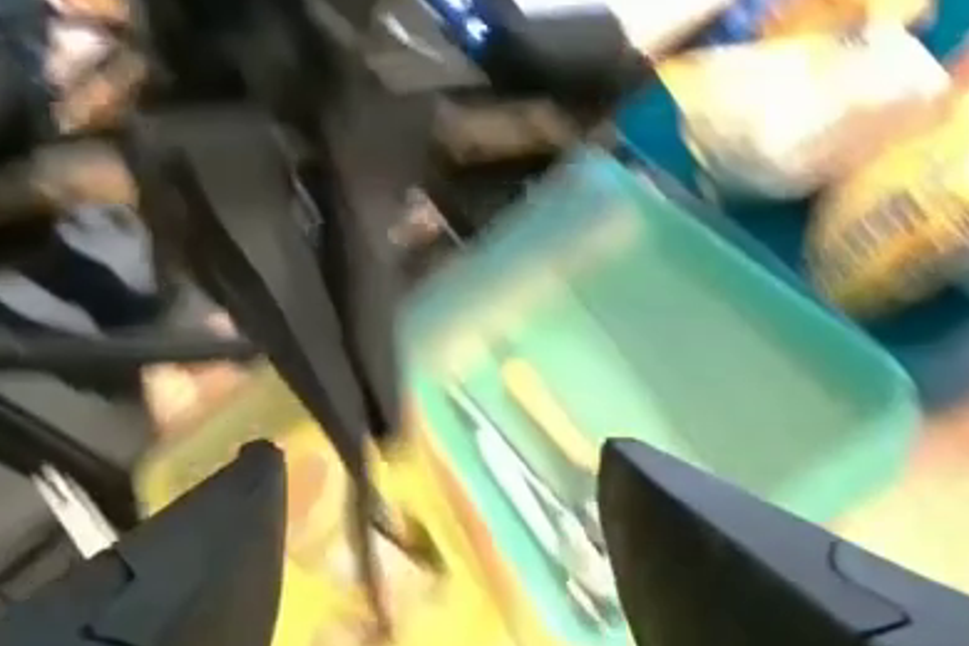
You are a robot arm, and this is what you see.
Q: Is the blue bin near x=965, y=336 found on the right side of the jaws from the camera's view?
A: yes
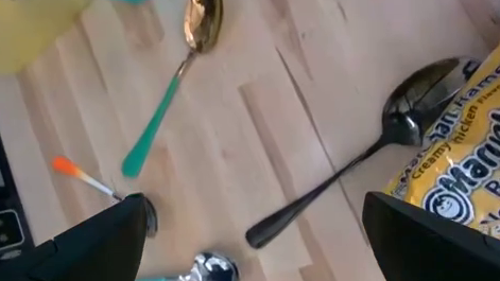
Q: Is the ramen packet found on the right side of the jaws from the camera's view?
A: yes
